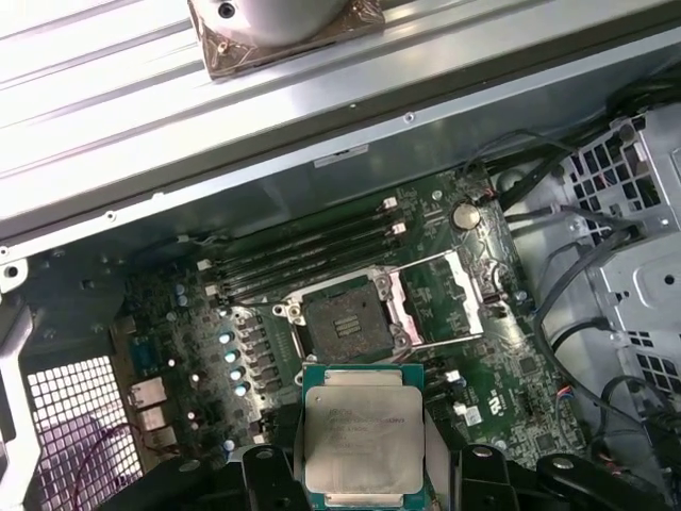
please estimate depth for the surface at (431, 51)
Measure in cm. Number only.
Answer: 36.0
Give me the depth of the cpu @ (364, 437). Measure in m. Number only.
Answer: 0.152
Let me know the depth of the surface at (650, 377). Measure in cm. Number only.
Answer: 31.6
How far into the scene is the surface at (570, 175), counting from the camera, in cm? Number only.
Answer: 33.3
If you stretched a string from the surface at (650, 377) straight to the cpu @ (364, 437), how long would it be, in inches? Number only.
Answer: 11.1
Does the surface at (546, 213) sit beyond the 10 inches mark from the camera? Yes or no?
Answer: yes
